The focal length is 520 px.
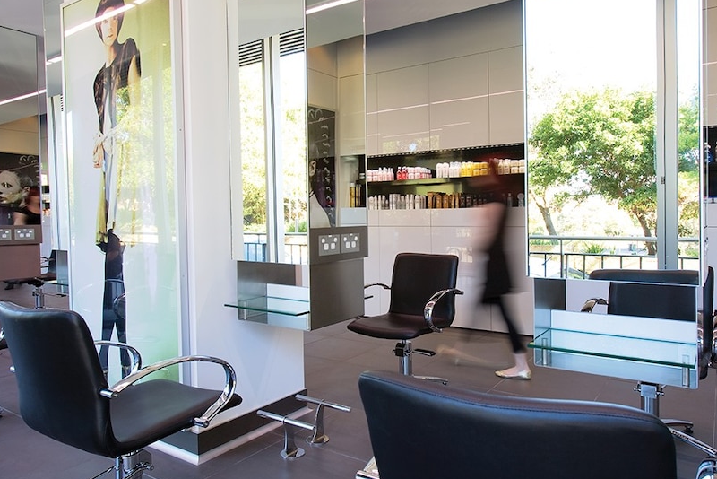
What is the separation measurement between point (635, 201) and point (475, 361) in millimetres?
2005

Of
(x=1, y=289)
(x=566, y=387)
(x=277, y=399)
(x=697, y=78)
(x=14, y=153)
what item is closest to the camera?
(x=697, y=78)

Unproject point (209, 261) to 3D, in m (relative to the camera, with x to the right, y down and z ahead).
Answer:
(-0.76, 0.11, 2.65)

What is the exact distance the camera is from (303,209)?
2.62 metres

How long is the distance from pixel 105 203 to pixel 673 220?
292 cm

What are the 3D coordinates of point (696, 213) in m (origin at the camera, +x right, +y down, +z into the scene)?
(1.38, -0.11, 2.10)

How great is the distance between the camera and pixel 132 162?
9.06 ft

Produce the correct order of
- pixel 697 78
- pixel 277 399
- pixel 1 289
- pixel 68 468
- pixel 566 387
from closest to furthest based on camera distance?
pixel 697 78 → pixel 68 468 → pixel 277 399 → pixel 566 387 → pixel 1 289

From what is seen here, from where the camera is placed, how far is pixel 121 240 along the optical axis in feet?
9.32

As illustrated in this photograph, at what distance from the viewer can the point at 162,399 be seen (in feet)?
6.47

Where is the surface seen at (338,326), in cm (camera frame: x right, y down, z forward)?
(-22, 96, 569)

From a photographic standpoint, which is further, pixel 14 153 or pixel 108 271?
pixel 14 153

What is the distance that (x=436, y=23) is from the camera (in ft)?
19.1

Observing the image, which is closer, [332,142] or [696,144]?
[696,144]

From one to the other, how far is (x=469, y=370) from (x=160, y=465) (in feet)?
7.96

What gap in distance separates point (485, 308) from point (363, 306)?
281 cm

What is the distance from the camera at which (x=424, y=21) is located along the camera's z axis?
572cm

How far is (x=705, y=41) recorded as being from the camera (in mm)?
3937

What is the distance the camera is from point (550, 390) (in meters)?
3.59

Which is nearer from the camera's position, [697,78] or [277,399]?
[697,78]

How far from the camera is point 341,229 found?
2712 mm

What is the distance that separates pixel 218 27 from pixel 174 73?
0.36 metres

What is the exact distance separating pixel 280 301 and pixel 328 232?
20.5 inches
